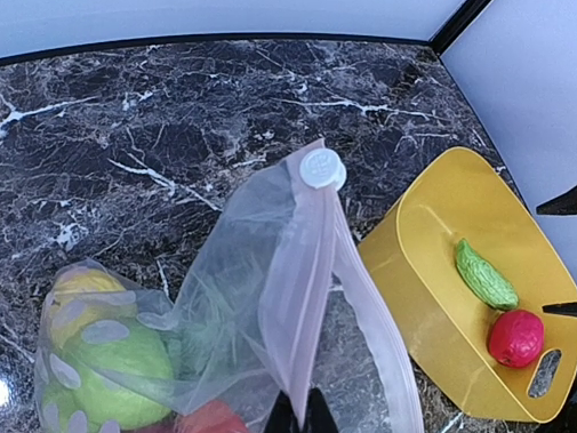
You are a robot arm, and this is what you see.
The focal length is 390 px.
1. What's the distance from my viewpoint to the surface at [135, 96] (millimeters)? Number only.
428
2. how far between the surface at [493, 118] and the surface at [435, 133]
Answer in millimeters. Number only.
225
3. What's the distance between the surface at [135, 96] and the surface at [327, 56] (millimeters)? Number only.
310
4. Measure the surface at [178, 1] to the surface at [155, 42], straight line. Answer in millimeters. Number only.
64
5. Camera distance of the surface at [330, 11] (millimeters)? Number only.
583
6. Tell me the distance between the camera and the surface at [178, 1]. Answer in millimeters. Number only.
454
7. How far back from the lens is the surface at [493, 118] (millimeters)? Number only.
722
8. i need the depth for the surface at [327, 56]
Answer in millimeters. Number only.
583
